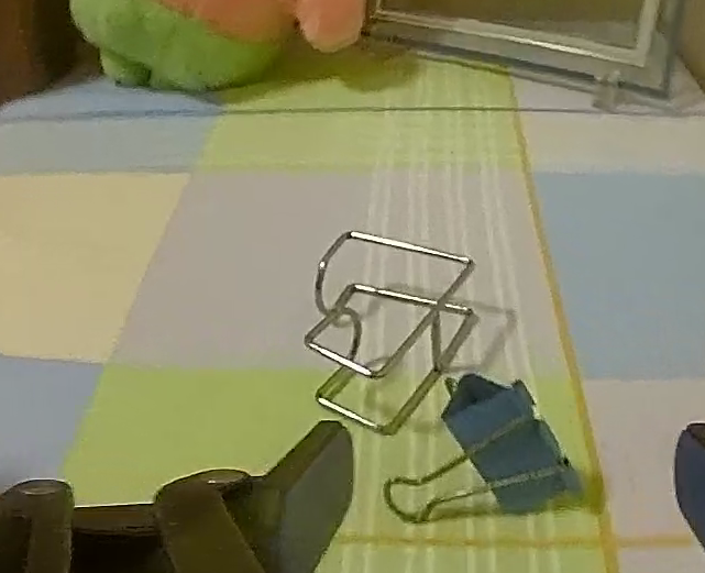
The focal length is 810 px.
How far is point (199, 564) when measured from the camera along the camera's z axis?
0.260ft

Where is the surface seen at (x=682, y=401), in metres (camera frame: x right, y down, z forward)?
(0.110, 0.040, 0.261)

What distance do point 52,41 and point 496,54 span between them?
1.010 ft

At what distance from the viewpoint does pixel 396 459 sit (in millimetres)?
256

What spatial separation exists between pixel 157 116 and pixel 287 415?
0.267 metres

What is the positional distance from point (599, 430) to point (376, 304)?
10.4cm

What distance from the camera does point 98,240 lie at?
1.230ft

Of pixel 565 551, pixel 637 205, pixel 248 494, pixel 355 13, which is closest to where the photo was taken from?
pixel 248 494

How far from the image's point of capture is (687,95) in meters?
0.454

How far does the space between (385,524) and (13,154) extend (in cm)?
34.0

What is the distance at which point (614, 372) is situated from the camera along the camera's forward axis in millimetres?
277

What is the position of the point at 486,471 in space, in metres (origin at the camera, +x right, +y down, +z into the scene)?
(0.036, 0.051, 0.222)

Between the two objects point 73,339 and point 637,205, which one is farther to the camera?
point 637,205

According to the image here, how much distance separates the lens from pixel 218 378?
0.293 m

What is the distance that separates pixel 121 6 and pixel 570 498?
375 mm

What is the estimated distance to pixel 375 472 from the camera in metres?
0.253

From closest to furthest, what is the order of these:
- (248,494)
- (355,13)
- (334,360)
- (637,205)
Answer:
1. (248,494)
2. (334,360)
3. (637,205)
4. (355,13)

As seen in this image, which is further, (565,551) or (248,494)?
(565,551)

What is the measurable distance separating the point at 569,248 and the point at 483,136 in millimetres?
110

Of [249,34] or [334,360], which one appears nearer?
[334,360]

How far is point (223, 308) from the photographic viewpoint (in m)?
0.327

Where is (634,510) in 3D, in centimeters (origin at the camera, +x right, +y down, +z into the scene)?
(8.1, 6.8, 22.7)

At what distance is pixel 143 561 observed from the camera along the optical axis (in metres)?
0.089
